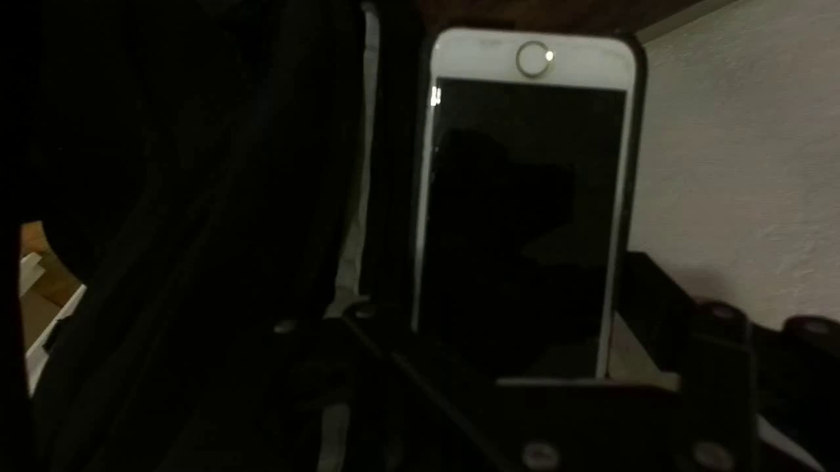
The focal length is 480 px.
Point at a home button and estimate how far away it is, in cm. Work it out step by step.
Location: (533, 59)
Opposite edges: (519, 72), (546, 46)
Size in the image = sqrt((546 - 519)^2 + (72 - 46)^2) = 37 px
True size ≈ 1.1 cm
Depth = focal length * true size / size in the image = 480 * 1.1 / 37 = 14.3 cm
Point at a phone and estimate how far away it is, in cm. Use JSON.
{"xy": [525, 216], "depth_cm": 15.0}
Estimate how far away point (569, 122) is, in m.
0.144
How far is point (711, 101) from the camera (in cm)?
32.0
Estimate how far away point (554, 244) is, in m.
0.152
